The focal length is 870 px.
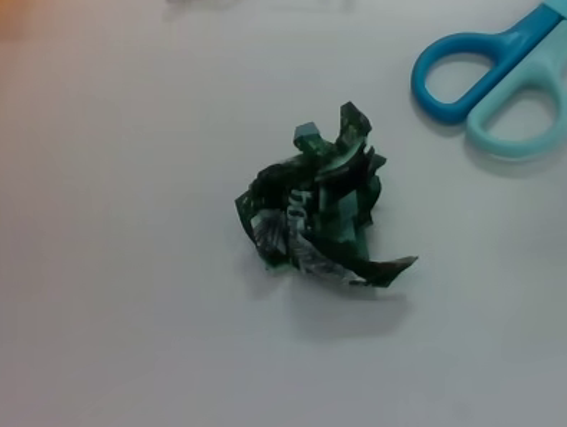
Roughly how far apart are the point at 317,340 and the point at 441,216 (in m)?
0.053

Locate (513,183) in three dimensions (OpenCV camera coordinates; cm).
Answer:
(7.0, -0.9, 26.2)

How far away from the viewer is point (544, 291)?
0.808ft

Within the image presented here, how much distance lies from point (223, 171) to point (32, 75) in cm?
7.8

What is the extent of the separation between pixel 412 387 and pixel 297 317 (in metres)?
0.038

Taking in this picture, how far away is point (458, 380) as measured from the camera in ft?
0.781

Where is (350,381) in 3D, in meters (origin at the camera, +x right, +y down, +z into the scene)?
(0.019, 0.046, 0.241)

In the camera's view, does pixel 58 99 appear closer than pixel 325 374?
No

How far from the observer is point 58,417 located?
0.247 metres

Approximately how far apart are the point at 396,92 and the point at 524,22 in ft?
0.156

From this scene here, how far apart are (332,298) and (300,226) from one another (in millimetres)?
28

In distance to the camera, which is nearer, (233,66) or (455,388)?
(455,388)

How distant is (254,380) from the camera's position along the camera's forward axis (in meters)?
0.245

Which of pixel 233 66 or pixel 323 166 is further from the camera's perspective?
pixel 233 66

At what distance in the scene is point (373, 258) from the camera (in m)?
0.257

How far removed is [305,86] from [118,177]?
67mm

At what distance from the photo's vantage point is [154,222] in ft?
0.888

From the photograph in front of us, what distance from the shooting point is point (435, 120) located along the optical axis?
275 millimetres

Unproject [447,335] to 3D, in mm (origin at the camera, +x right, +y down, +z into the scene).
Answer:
(46, 34, 244)

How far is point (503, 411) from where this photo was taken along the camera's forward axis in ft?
0.764

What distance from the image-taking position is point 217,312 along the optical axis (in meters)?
0.255
